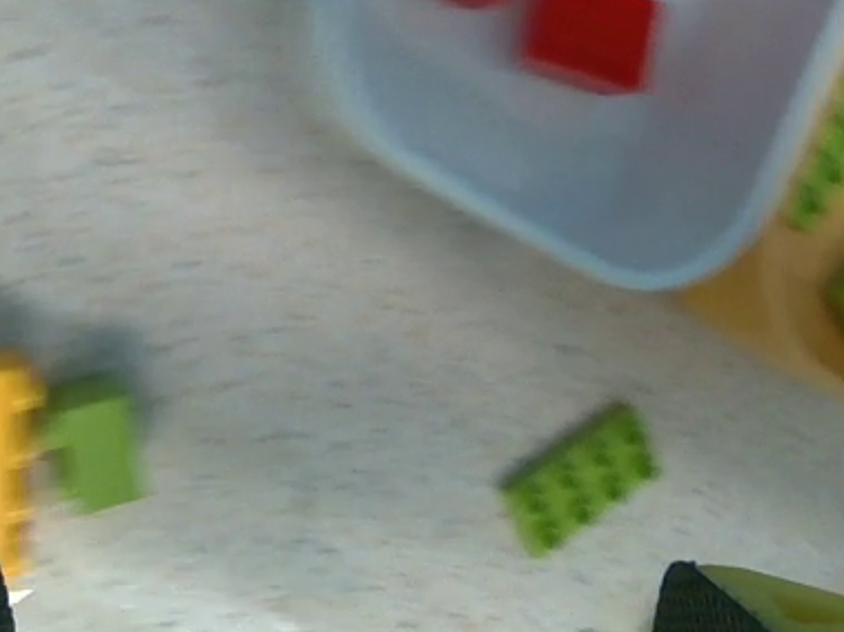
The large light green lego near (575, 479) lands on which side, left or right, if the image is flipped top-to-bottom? right
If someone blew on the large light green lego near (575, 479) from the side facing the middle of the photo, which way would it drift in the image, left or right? right
